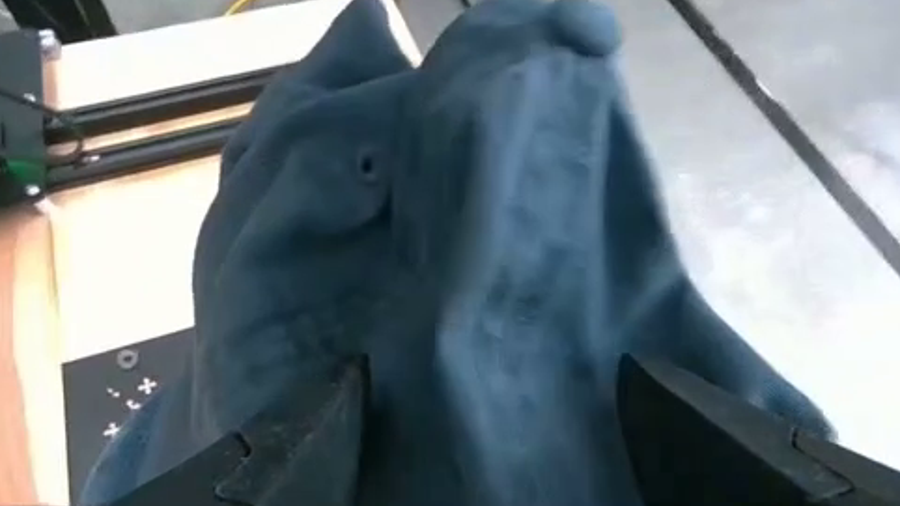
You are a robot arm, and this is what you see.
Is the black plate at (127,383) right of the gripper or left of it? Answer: left
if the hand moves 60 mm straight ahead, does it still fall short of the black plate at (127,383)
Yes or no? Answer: yes
